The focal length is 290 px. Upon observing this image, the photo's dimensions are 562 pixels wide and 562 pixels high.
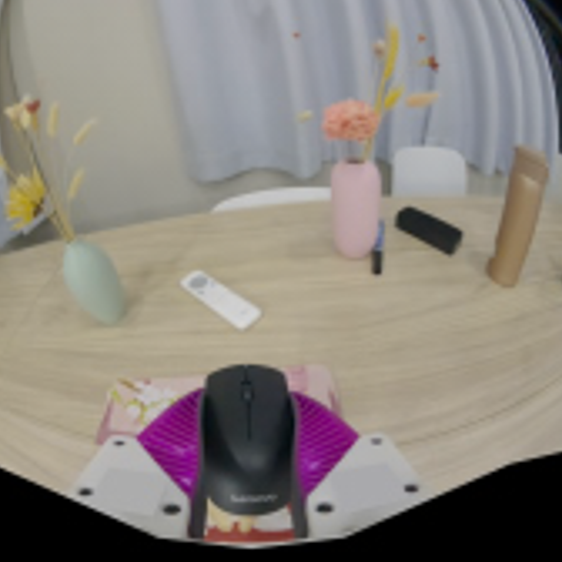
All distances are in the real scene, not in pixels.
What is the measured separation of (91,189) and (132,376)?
975mm

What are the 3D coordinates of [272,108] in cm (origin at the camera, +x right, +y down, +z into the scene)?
(-1.4, -54.0, 80.6)

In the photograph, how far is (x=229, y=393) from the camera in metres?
0.137

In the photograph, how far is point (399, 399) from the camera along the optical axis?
10.38 inches

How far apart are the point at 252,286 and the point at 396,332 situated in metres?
0.207

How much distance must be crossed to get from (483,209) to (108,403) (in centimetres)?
79.6

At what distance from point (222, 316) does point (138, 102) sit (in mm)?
854

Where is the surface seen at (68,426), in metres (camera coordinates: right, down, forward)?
(-0.247, 0.175, 0.244)

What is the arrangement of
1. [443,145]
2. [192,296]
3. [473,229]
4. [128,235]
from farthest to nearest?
[443,145]
[128,235]
[473,229]
[192,296]

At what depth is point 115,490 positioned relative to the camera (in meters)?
0.060

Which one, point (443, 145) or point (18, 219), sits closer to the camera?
point (18, 219)

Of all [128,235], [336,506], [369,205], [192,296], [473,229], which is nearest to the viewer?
[336,506]

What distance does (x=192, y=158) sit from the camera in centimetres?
88.2

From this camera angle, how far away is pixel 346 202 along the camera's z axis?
14.84 inches

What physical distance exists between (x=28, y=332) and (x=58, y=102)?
905mm

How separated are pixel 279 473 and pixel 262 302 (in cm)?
29.1

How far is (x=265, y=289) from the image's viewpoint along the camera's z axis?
0.409 m

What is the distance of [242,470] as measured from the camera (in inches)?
3.91

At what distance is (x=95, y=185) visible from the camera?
0.933 metres

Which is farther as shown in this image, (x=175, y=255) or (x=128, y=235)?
(x=128, y=235)

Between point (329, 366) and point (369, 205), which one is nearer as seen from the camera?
point (329, 366)

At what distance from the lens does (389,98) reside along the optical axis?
0.947 ft

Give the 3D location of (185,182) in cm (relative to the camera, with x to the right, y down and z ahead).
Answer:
(-33.9, -36.1, 98.2)
